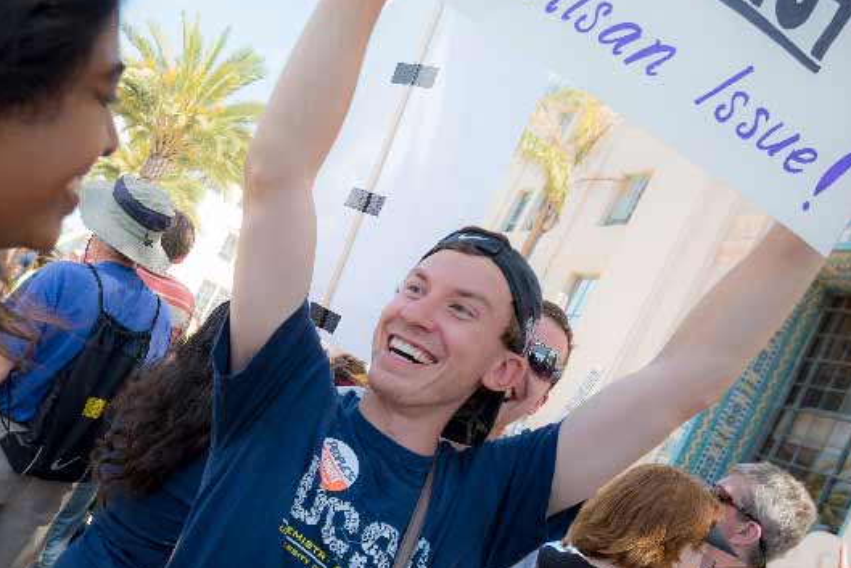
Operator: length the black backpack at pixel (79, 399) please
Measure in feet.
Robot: about 1.5 ft
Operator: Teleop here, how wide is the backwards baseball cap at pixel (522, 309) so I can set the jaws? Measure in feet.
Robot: about 0.6 ft
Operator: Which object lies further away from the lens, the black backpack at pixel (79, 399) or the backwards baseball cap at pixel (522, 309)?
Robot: the black backpack
